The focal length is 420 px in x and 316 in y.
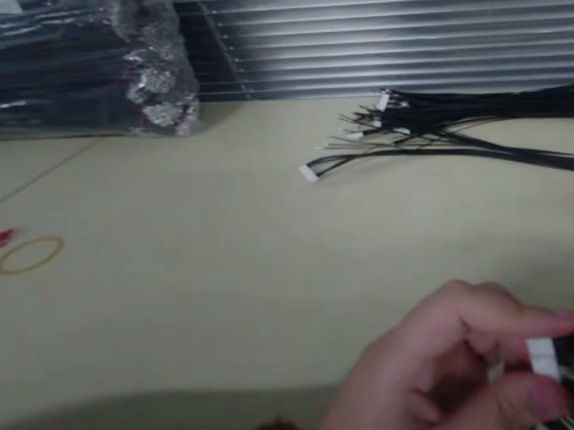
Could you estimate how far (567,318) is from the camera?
138mm

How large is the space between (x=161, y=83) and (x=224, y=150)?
129 millimetres

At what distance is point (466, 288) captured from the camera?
156mm

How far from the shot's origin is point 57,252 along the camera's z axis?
17.23 inches

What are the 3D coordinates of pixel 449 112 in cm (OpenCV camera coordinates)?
(17.6, -14.9, 44.7)

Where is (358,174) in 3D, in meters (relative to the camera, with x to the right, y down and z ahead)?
(0.062, -0.048, 0.405)

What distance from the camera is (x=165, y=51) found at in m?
0.50

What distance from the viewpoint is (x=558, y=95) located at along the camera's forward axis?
1.356 feet

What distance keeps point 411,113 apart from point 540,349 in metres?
0.39

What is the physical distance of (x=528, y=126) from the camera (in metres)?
0.39

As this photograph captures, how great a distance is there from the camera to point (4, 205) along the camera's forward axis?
526 mm

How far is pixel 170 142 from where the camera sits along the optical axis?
0.55 meters

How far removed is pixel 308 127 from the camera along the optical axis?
491mm

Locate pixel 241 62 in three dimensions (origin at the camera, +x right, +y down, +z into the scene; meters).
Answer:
(-0.077, -0.290, 0.617)
